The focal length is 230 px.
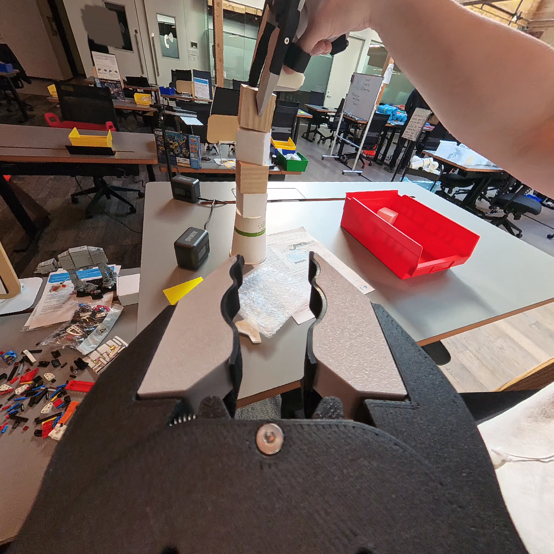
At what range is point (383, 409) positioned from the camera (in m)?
0.06

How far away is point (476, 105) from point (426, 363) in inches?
13.40

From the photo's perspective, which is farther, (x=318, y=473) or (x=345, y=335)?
(x=345, y=335)

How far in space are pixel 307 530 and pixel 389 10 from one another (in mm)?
422

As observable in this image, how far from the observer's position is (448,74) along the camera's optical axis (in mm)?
259

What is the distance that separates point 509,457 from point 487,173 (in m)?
4.23

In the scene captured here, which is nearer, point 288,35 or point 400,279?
point 288,35

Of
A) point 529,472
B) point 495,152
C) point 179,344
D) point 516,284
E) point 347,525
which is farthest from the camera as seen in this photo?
point 516,284

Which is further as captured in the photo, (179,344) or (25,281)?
(25,281)

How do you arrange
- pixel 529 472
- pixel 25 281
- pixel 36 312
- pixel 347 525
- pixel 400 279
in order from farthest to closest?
pixel 25 281, pixel 36 312, pixel 400 279, pixel 529 472, pixel 347 525

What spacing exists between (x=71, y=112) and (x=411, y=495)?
327.4 centimetres

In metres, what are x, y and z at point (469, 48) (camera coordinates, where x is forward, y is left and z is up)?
(0.242, -0.200, 0.238)

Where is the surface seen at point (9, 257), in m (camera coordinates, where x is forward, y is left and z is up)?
(1.797, 2.064, 0.153)

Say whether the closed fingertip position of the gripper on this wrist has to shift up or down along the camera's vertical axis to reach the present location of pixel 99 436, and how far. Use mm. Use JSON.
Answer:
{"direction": "down", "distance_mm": 52}

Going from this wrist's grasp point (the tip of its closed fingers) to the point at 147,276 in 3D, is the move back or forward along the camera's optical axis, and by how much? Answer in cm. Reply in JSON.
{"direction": "forward", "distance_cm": 30.7}

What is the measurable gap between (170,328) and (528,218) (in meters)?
5.82

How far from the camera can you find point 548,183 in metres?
0.27

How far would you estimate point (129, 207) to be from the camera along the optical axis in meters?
2.46

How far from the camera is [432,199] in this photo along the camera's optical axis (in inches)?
40.49

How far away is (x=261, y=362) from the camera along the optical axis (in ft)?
1.18

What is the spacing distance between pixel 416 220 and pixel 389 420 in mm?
777

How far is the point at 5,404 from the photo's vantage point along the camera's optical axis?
1.896ft

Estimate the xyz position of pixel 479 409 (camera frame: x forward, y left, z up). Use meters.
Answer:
(0.452, -0.395, -0.259)

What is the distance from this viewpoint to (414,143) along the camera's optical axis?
10.252 ft

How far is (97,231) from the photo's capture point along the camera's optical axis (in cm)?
219.1

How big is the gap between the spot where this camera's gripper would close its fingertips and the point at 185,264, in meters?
0.38

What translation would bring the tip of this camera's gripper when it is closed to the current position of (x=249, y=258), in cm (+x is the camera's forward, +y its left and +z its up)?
(36.7, 6.0, 2.8)
